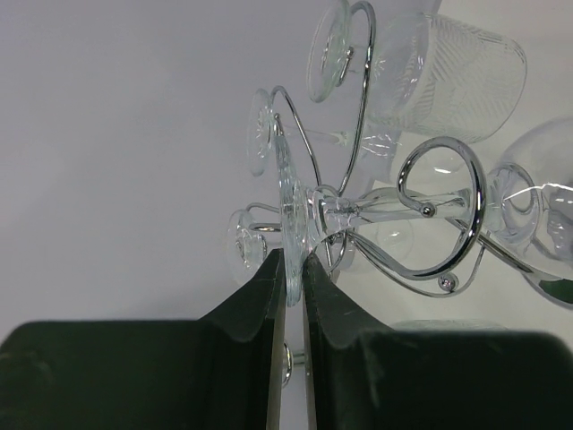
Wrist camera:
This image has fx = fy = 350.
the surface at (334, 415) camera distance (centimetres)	6.5
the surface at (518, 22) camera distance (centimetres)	44.0
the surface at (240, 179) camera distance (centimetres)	62.9
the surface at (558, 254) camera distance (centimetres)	14.3
